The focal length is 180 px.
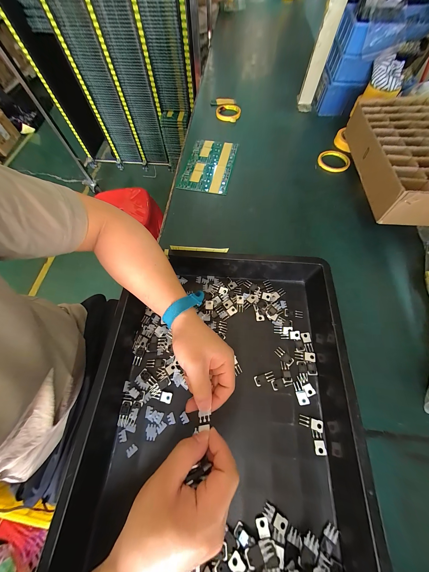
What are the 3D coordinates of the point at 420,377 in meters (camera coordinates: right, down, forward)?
(0.367, 0.164, 0.323)

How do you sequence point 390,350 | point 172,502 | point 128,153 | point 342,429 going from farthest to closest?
1. point 128,153
2. point 390,350
3. point 342,429
4. point 172,502

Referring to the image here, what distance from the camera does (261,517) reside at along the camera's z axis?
0.818 ft

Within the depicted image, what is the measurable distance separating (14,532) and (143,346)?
1.069 m

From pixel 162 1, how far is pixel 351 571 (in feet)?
5.331

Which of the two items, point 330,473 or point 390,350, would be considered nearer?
point 330,473

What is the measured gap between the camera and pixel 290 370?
0.322 metres

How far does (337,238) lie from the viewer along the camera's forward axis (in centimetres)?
44.7

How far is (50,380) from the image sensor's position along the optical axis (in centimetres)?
28.9

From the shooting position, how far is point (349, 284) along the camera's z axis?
0.397 meters

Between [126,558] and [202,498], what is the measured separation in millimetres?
73

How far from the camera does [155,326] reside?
359 millimetres

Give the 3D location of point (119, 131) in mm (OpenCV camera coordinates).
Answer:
(-610, -990, 1164)

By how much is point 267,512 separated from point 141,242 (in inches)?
16.96

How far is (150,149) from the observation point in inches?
48.09

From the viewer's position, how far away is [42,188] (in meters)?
0.224

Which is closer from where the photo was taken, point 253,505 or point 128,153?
point 253,505

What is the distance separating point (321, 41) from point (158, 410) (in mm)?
1156

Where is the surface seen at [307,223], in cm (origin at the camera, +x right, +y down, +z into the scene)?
(23.4, -15.7, 45.6)

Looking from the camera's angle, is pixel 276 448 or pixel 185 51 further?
pixel 185 51

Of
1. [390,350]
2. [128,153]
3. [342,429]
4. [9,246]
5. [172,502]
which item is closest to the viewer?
[172,502]

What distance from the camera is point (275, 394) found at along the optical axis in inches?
12.22

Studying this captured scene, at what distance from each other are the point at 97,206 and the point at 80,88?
1.387 meters
